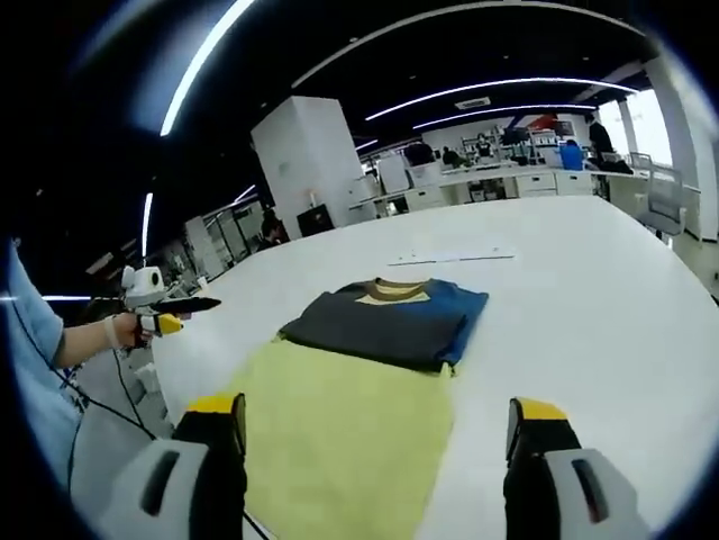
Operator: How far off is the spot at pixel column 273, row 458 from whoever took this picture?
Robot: It's about 18.2 cm away.
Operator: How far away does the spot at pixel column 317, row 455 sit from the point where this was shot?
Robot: It's about 18.0 cm away.
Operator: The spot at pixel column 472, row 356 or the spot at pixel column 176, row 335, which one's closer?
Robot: That would be the spot at pixel column 472, row 356.
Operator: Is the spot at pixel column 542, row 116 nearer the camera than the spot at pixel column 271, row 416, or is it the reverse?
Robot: Going with the spot at pixel column 271, row 416.
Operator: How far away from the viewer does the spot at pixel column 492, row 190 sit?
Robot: Somewhere near 381.6 cm.
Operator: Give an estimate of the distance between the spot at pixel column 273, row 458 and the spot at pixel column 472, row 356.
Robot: Just about 24.3 cm.
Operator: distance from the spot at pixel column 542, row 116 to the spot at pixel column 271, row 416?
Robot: Estimated: 714.7 cm.
